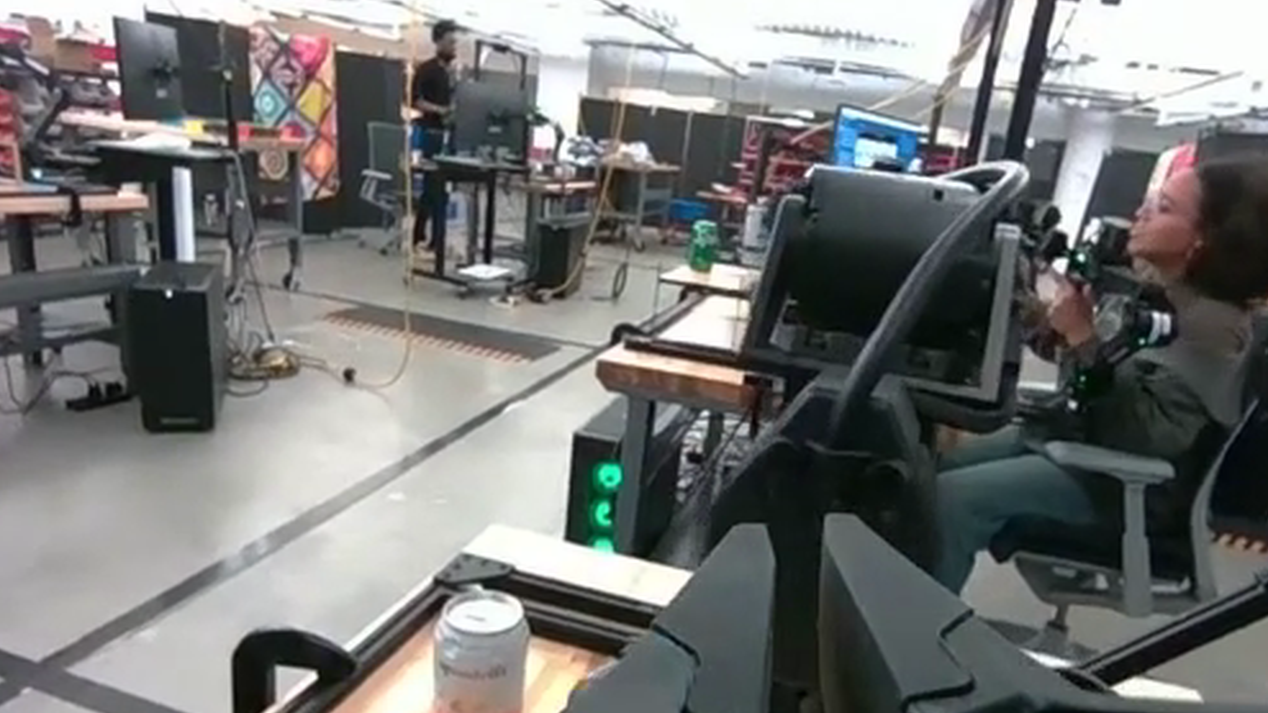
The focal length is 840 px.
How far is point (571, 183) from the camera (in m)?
5.67
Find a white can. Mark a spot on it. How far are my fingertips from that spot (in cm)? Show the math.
Where the fingertips would meet: at (772, 565), depth ≈ 11.0 cm
White can: at (481, 634), depth ≈ 56.2 cm
Ahead = object depth - fingertip depth = 56.2 - 11.0 = 45.2 cm
Right of the fingertips ≈ -15.5 cm
Down from the fingertips ≈ 12.7 cm
Total distance = sqrt(ahead^2 + right^2 + down^2) = sqrt(45.2^2 + (-15.5)^2 + 12.7^2) = 49.4 cm
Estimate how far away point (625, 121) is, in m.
5.62
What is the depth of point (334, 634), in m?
2.14
